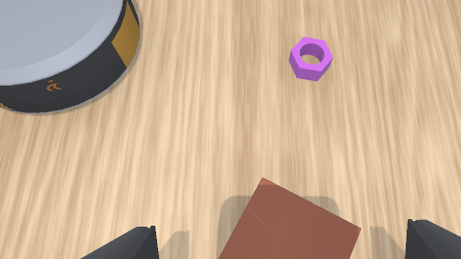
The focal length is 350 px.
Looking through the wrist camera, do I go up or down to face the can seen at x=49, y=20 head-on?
Up.
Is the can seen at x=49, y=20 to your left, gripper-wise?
Yes.
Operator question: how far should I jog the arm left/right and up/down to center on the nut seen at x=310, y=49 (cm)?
1.7 cm to the right, 5.9 cm up.
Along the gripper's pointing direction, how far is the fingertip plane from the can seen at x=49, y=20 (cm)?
5.7 cm.
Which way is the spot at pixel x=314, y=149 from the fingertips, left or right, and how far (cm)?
1.7 cm to the right.
